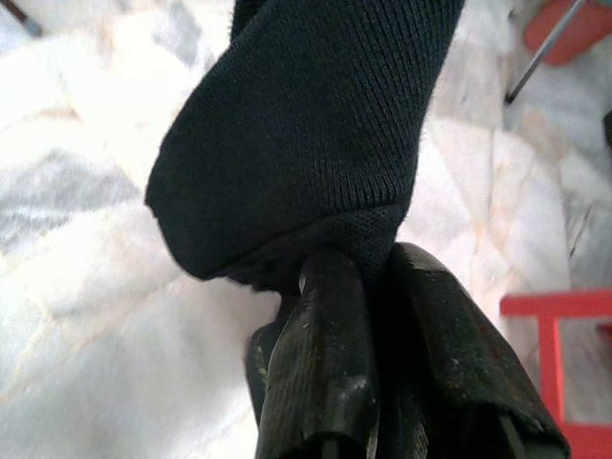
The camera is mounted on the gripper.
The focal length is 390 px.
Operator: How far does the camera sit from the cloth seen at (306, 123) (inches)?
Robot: 3.5
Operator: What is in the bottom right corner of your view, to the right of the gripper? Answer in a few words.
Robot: part of a red frame
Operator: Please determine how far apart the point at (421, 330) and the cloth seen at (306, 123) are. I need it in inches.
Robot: 2.0
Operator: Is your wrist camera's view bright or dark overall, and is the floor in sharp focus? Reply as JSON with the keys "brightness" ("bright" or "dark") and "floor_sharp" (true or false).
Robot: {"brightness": "bright", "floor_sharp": false}
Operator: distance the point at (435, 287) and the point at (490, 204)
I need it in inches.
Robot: 41.2
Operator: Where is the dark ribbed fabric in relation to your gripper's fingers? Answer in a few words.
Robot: held between the fingertips
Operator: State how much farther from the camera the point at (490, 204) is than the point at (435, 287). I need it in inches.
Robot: 36.9
